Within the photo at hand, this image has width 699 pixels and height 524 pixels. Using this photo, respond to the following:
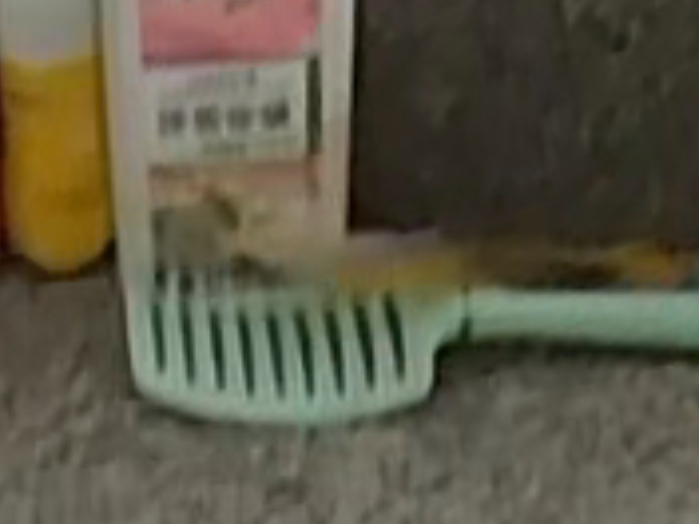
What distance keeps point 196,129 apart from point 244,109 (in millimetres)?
21

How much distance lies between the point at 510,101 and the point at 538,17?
38 mm

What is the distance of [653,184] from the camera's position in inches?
39.65

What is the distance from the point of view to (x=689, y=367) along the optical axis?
949 mm

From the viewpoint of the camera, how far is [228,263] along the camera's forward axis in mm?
944

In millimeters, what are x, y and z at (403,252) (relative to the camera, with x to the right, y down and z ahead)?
(23, -4, 974)

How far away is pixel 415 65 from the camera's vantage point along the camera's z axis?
3.086 ft

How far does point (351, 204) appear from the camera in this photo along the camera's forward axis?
95.1 centimetres

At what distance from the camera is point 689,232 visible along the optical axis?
3.373 ft

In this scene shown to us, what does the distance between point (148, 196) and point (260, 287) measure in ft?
0.212

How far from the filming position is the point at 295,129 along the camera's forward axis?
914 mm

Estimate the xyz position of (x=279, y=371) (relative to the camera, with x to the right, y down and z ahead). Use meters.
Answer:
(-0.028, 0.044, 0.924)

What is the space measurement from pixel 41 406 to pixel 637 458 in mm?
241

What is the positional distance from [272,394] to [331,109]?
0.117 metres

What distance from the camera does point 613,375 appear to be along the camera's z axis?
945mm

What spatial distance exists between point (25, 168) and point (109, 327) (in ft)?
0.248

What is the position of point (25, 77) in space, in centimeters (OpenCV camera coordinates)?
(-13.4, -7.7, 93.9)

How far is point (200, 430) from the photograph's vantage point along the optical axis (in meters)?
0.899
